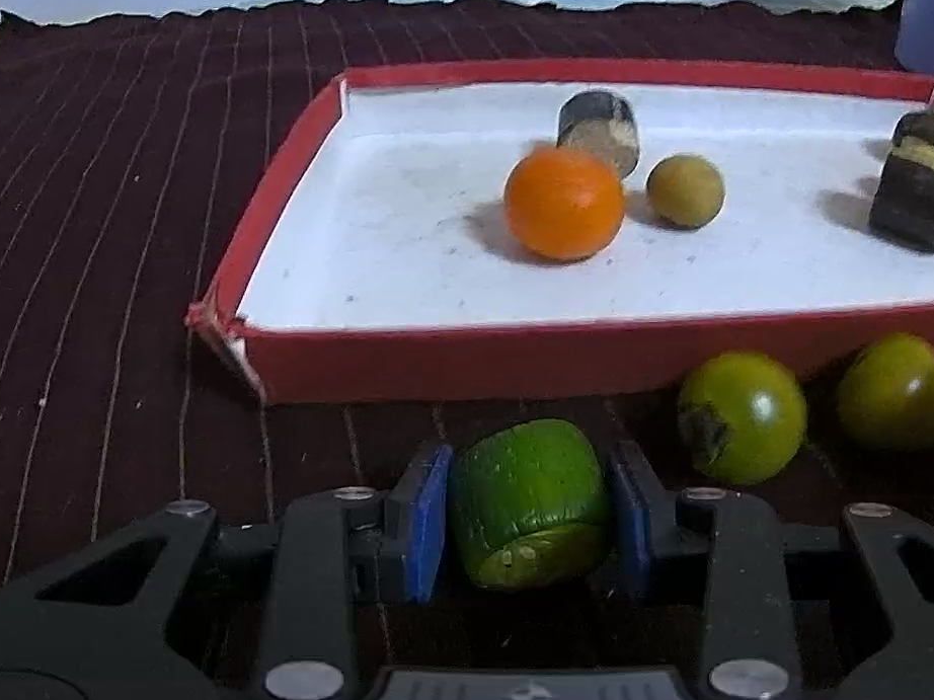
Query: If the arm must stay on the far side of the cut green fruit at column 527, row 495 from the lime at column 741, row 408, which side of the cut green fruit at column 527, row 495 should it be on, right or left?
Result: Left
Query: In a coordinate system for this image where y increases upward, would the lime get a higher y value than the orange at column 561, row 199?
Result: No
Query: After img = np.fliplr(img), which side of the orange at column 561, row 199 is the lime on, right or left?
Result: Left
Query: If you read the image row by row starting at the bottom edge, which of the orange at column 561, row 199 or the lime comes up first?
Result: The lime
